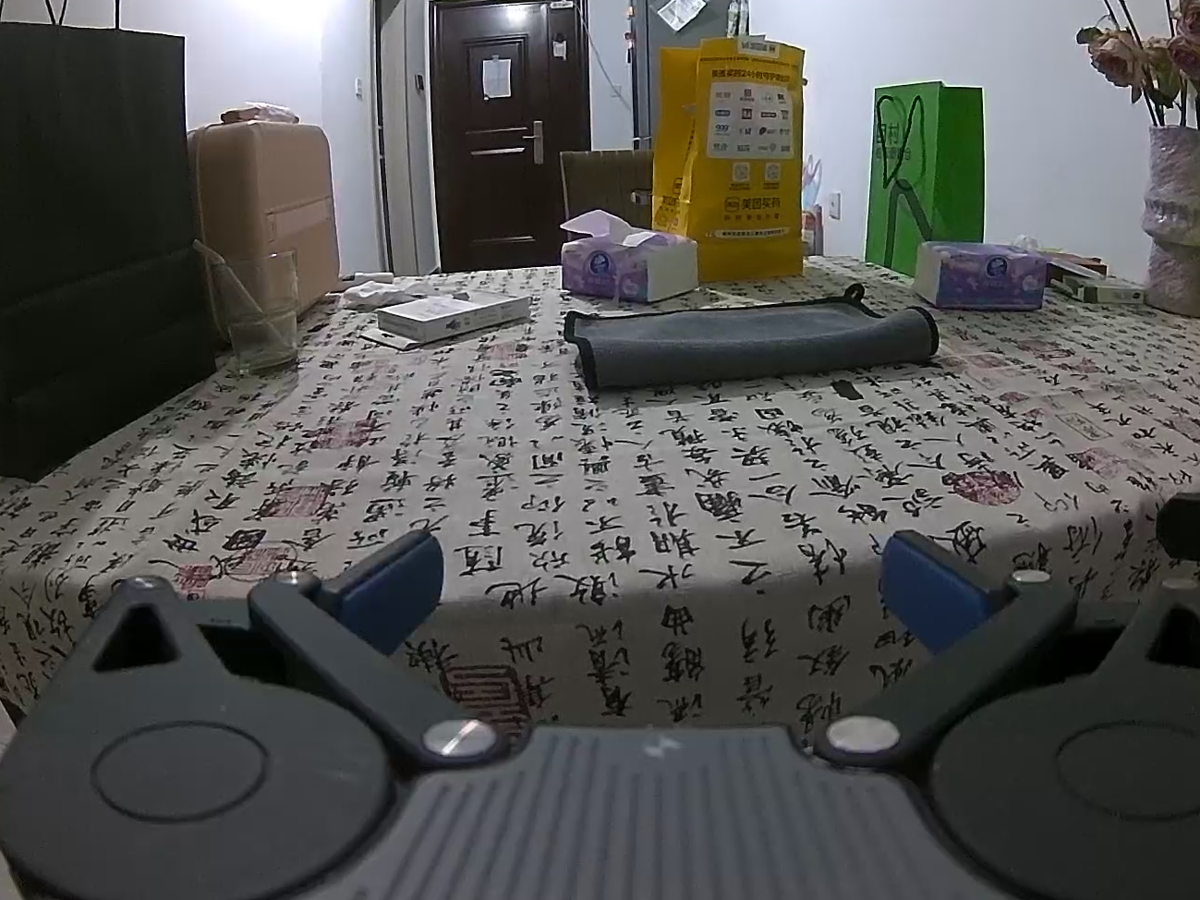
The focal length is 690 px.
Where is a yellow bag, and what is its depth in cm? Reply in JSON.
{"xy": [726, 150], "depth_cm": 79.7}
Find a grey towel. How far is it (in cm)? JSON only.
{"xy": [830, 333], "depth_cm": 57.3}
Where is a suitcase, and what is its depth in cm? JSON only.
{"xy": [264, 187], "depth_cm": 59.0}
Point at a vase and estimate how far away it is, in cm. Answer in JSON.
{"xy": [1188, 162], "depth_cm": 63.6}
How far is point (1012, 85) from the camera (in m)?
1.202
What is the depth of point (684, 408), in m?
0.462
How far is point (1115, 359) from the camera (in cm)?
53.8
